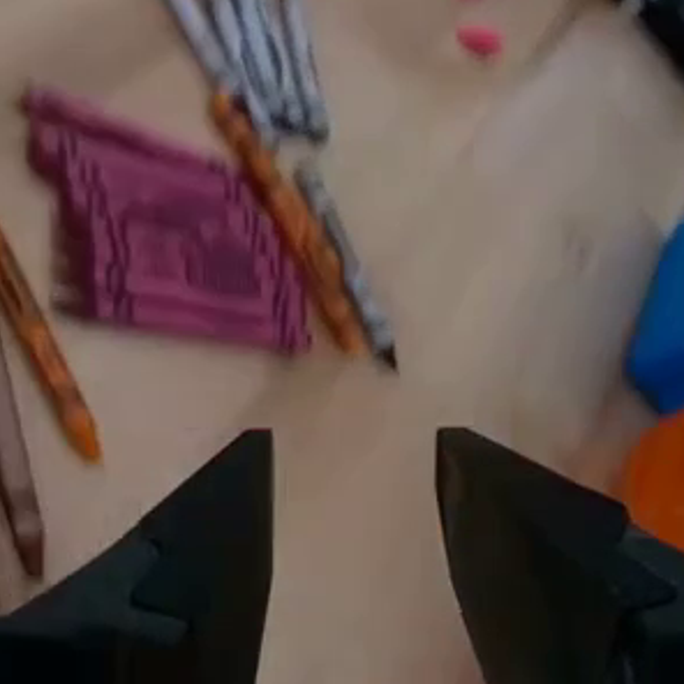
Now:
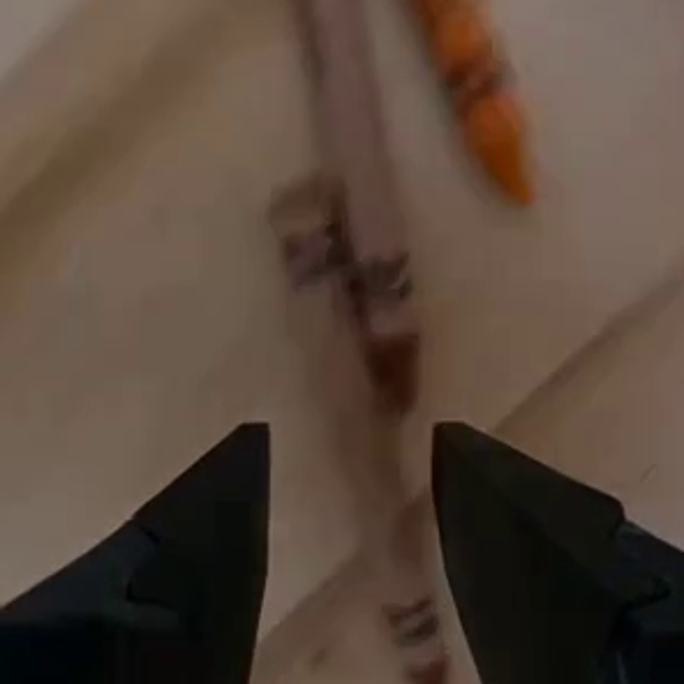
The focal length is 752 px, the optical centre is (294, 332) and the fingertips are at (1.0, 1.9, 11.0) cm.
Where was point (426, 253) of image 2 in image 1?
[46, 489]
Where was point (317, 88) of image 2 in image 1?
out of view
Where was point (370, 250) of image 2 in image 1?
[18, 485]
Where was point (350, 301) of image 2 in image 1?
[5, 515]
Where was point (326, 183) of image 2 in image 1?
out of view
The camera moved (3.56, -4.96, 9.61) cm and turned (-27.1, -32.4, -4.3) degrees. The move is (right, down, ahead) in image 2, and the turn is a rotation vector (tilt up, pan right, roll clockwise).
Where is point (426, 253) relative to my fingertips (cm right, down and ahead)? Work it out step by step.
In image 1: (46, 489)
Lens distortion: small
Corrected for the turn = (46, 489) rotated by (27.1, 32.4, 4.3) degrees = (494, 114)
Shift in y = 114 - 253 = -139 px
Pixels from centre = 114 - 332 = -218 px
Depth = (focal length · move down - pixels from centre · move ahead) / shift = (752 · (-4.96) - (-218) · 9.61) / (-139) = (-3729.92 - (-2094.98)) / (-139) = -1634.94 / (-139) = 11.8 cm
Right of the camera = (x - centre x) · depth / focal length = (426 - 294) · 11.8 / 752 = 2.1 cm
Down from the camera = (y - centre y) · depth / focal length = (253 - 332) · 11.8 / 752 = -1.2 cm
Offset = (right, down, depth) - fingertips = (2.1, -1.2, 11.8) - (1.0, 1.9, 11.0) = (1.1, -3.1, 0.8) cm
Would closing now pinch that exact spot? no
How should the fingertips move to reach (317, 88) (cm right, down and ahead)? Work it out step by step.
In image 1: out of view, so can't triangulate
Estimated depth ≈ 11.5 cm
Right of the camera = (x - centre x) · depth / focal length = (317 - 294) · 11.5 / 752 = 0.4 cm
Down from the camera = (y - centre y) · depth / focal length = (88 - 332) · 11.5 / 752 = -3.7 cm
Offset = (right, down, depth) - fingertips = (0.4, -3.7, 11.5) - (1.0, 1.9, 11.0) = (-0.6, -5.6, 0.5) cm
Would closing now pinch that exact spot? no
